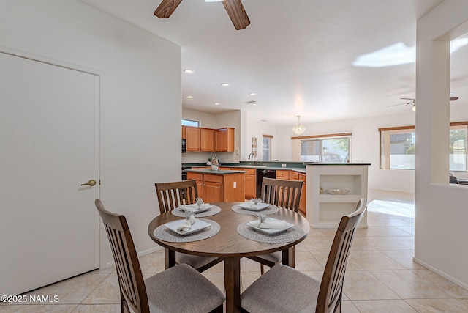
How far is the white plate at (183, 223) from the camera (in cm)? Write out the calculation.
Edge pixels: (167, 229), (209, 223)
Actual size ≈ 26.9 cm
Size in pixels = √((209 - 167)² + (229 - 223)²) = 42 px
Focal length ≈ 210 px
Distance from the camera = focal length · actual size / size in pixels = 210 · 26.9 / 42 = 134.5 cm
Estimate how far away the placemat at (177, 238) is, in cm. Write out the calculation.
Edge pixels: (153, 236), (220, 227)
Actual size ≈ 39.5 cm
Size in pixels = √((220 - 153)² + (236 - 227)²) = 68 px
Distance from the camera = focal length · actual size / size in pixels = 210 · 39.5 / 68 = 122.0 cm
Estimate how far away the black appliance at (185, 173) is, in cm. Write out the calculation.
Edge pixels: (184, 164), (183, 180)
Actual size ≈ 40.1 cm
Size in pixels = √((184 - 183)² + (180 - 164)²) = 16 px
Distance from the camera = focal length · actual size / size in pixels = 210 · 40.1 / 16 = 526.3 cm
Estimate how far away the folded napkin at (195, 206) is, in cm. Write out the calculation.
Edge pixels: (179, 207), (211, 207)
Actual size ≈ 27.2 cm
Size in pixels = 211 - 179 = 32 px
Distance from the camera = focal length · actual size / size in pixels = 210 · 27.2 / 32 = 178.5 cm
